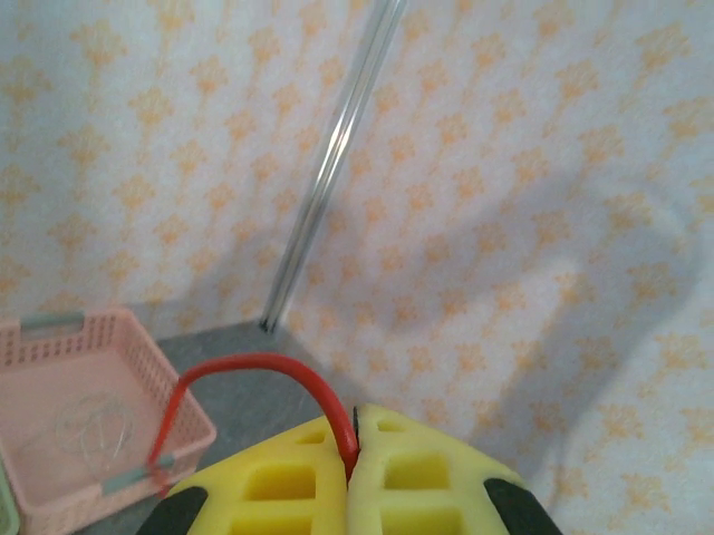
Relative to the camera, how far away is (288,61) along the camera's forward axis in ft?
2.234

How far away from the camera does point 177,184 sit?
664 millimetres

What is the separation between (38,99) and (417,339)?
632 mm

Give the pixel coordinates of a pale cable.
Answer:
(84, 424)

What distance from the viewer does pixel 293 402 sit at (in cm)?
78.8

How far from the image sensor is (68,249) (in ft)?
1.962

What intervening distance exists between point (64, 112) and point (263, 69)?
0.916ft

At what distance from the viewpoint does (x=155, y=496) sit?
547 millimetres

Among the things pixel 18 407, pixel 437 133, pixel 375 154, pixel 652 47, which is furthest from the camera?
pixel 375 154

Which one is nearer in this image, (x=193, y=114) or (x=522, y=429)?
(x=193, y=114)

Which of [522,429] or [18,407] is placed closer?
[18,407]

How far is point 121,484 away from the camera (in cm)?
46.6

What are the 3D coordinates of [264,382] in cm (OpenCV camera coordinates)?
(-15.9, 21.0, 80.6)

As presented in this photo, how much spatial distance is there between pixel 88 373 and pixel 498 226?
66.5 cm

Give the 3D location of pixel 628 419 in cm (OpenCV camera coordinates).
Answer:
(37.1, 20.3, 58.2)

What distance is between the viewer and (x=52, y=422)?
0.576 metres

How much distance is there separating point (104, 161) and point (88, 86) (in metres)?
0.095

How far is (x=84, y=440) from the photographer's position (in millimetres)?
572

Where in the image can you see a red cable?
(272, 362)
